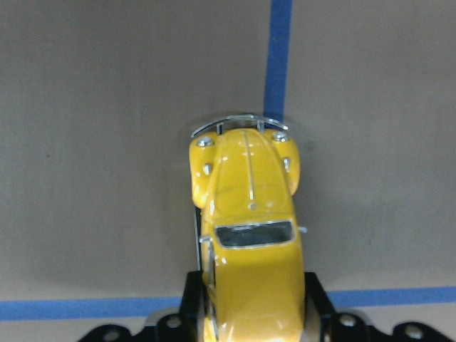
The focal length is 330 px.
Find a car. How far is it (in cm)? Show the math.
Location: (244, 154)
Edges: (198, 230), (298, 226)
Size in pixels = sqrt((298 - 198)^2 + (230 - 226)^2) = 100 px
Actual size: about 4.2 cm
Distance from the camera = focal length * actual size / size in pixels = 330 * 4.2 / 100 = 13.9 cm
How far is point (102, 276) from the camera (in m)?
0.165
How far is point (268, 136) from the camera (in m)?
0.145
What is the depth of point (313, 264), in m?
0.181
